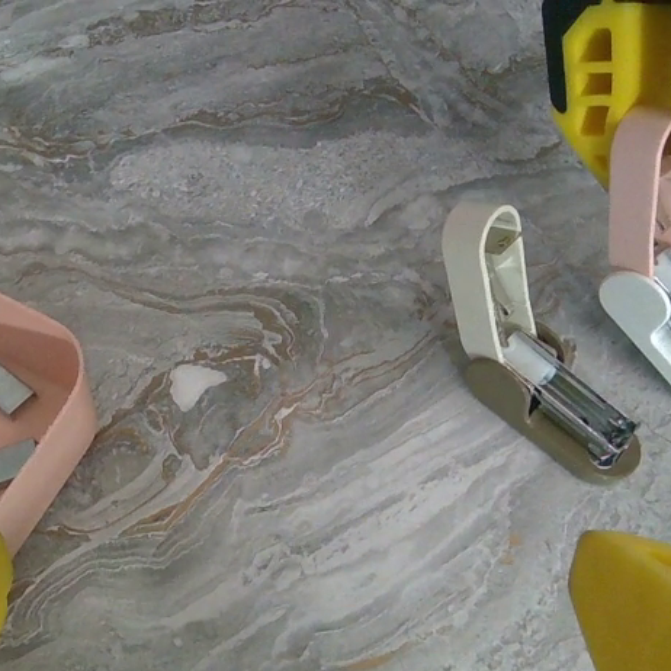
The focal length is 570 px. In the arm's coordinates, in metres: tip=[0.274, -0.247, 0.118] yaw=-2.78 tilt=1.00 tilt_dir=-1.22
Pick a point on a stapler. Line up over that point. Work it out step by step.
Stapler: pixel (543, 385)
Spot straight below the gripper: (285, 630)
Error right in the image ~ 0.091 m
Error up in the image ~ 0.077 m
Image right, in the arm's axes = (cos(yaw), sin(yaw)) = (cos(-2.78), sin(-2.78)) = (-0.935, -0.354)
Image up, in the arm's axes = (-sin(yaw), cos(yaw)) = (0.354, -0.935)
Move = error right * image right + error up * image up = 0.091 * (-0.935, -0.354) + 0.077 * (0.354, -0.935) = (-0.058, -0.104) m
New position = tip + move = (0.274, -0.247) + (-0.058, -0.104) = (0.216, -0.351) m
Distance to move = sqrt((-0.058)**2 + (-0.104)**2) = 0.119 m
Lined up before the move (within 0.02 m)? 0.119 >= 0.02, so no
